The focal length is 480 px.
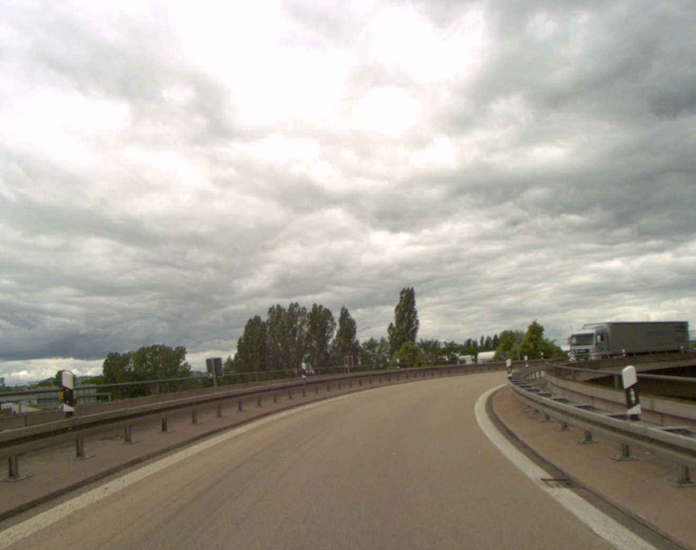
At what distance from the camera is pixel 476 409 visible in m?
14.5

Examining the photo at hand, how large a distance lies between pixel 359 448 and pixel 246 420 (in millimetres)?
4504

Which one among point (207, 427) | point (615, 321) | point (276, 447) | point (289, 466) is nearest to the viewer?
point (289, 466)

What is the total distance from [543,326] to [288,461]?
172 ft

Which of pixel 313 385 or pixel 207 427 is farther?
pixel 313 385

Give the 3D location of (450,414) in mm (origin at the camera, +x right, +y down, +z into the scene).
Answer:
(2856, 3918, 13341)

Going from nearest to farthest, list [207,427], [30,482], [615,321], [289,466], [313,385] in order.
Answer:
[30,482]
[289,466]
[207,427]
[313,385]
[615,321]

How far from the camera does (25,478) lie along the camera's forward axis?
237 inches

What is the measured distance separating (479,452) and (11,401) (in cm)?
758

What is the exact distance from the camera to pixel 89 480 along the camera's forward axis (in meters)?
5.84

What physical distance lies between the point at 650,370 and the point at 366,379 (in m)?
35.6

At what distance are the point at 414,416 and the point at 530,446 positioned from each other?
516 centimetres

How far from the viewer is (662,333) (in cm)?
4971

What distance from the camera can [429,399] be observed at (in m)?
17.8

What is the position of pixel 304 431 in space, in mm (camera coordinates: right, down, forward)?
(-1003, 3535, 10466)

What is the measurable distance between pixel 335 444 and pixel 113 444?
13.8ft

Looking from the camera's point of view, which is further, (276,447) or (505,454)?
(276,447)

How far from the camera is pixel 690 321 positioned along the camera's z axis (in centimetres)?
5244

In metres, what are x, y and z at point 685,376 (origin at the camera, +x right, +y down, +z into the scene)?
(34.92, 10.74, 51.60)

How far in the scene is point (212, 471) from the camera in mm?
6731

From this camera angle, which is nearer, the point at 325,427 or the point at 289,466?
the point at 289,466

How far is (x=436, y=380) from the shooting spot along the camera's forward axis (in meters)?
29.4

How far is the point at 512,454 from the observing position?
7938mm
